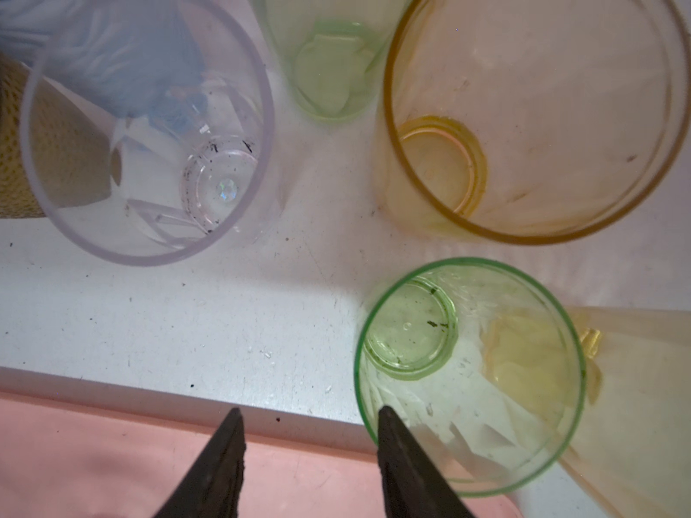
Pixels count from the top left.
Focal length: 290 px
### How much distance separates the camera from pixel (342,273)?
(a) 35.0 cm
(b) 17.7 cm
b

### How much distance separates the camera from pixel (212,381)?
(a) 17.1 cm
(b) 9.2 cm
a

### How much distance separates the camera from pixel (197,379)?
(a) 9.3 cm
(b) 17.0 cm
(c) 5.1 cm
b

